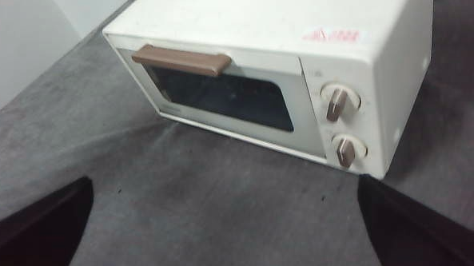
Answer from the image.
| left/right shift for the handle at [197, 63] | left 3 centimeters |
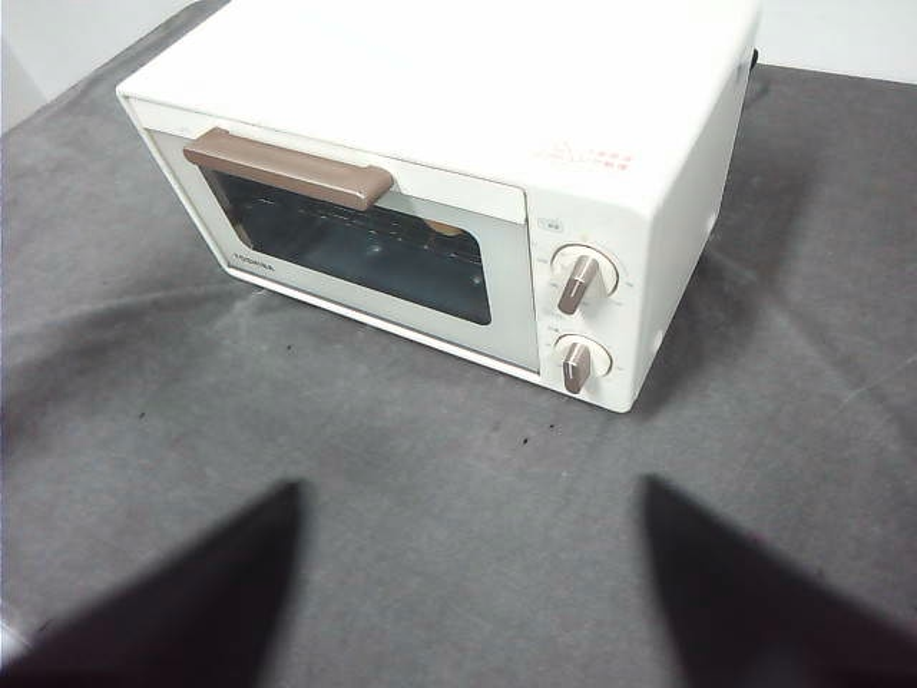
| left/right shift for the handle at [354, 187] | left 6 centimeters |
